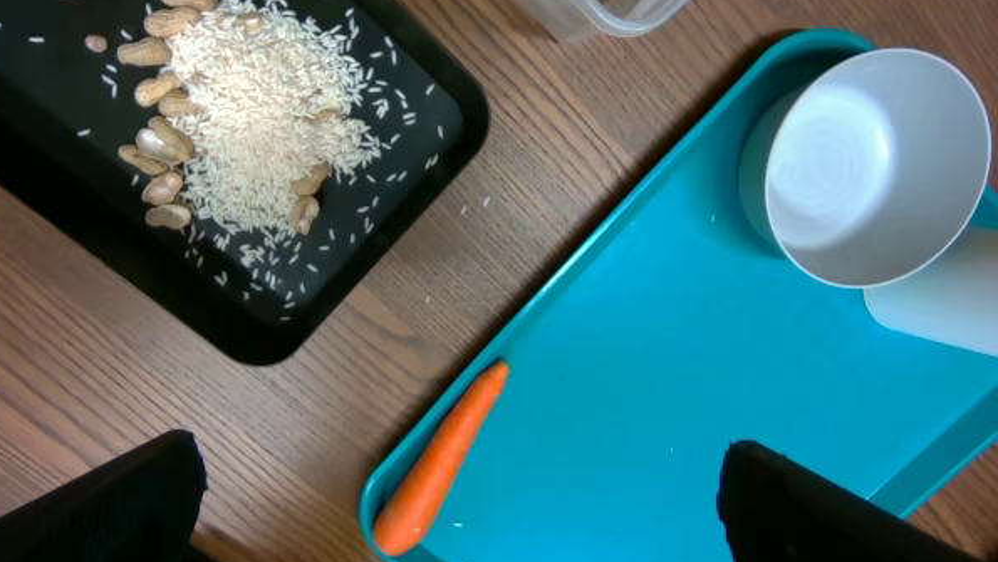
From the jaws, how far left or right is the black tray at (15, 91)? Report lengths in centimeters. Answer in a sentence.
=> To line the gripper up with the black tray at (15, 91), it needs to move 22.9 cm to the left.
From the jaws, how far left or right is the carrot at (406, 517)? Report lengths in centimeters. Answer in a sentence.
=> To line the gripper up with the carrot at (406, 517), it needs to move 3.3 cm to the left.
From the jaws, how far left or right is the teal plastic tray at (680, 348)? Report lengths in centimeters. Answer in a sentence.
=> To line the gripper up with the teal plastic tray at (680, 348), it needs to move 13.6 cm to the right.
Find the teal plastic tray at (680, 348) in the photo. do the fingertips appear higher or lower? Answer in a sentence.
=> The fingertips are lower in the photo.
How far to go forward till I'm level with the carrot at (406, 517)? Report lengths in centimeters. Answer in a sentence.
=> Looking down the gripper's axis, the fingertips are behind the carrot at (406, 517) by 15.2 cm.
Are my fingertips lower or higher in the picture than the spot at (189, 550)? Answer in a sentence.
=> In the picture, the fingertips appear higher than the spot at (189, 550).
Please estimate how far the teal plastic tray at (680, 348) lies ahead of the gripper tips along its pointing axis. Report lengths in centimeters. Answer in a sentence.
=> For the fingertips to be even with the teal plastic tray at (680, 348), the arm must advance 21.2 cm.
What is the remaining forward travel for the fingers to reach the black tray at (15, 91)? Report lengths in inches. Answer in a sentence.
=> The axial distance from the jaws to the black tray at (15, 91) is 8.5 in.
